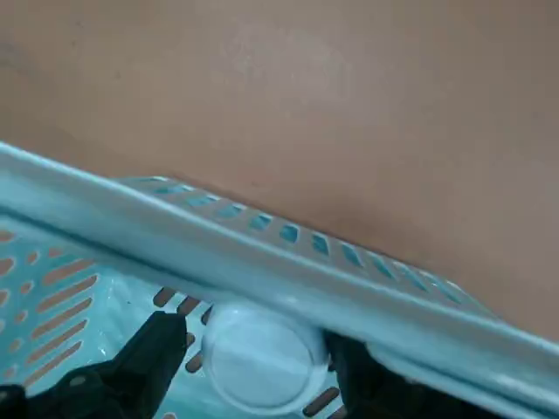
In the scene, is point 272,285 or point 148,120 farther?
point 148,120

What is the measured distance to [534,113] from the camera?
19.3 cm

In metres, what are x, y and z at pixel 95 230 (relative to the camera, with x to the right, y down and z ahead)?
(-0.038, 0.004, 0.069)

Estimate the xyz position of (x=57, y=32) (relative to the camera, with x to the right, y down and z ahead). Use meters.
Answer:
(-0.143, -0.115, 0.213)

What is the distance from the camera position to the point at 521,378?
0.07 meters

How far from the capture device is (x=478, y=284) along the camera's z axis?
0.21 meters

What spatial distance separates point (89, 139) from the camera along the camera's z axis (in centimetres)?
22.3

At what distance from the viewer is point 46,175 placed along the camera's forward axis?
0.07m

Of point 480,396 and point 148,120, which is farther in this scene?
point 148,120

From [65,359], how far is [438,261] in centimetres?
25.0

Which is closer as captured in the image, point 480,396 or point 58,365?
point 480,396

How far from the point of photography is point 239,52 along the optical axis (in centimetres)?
20.4

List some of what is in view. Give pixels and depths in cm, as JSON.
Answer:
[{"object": "pale blue IKEA cup", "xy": [261, 362], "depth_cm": 11.9}]

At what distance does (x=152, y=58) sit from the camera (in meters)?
0.21

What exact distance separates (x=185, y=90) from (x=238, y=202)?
0.08 m

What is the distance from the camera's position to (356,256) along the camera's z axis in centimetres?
19.8

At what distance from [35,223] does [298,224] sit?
0.16 m

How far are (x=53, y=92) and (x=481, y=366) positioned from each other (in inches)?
10.53
